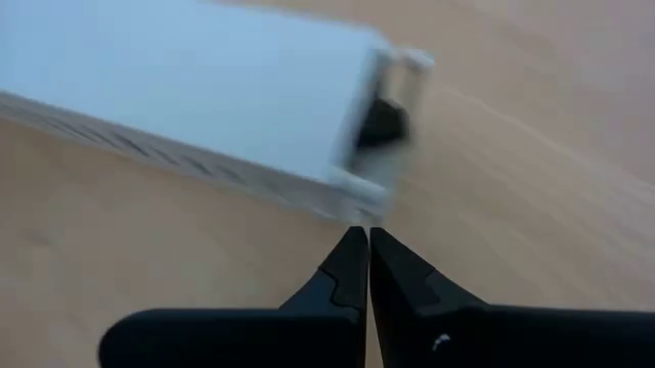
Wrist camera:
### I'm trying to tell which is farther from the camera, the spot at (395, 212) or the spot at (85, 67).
The spot at (395, 212)

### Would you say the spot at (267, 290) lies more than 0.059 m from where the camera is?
Yes

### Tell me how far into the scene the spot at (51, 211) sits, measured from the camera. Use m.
0.170 m

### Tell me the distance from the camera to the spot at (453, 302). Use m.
0.062 m

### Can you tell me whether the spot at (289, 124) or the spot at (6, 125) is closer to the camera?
The spot at (289, 124)

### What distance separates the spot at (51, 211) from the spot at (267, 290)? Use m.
0.123 m

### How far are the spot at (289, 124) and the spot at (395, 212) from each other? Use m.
0.076 m

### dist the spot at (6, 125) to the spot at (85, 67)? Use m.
0.130 m

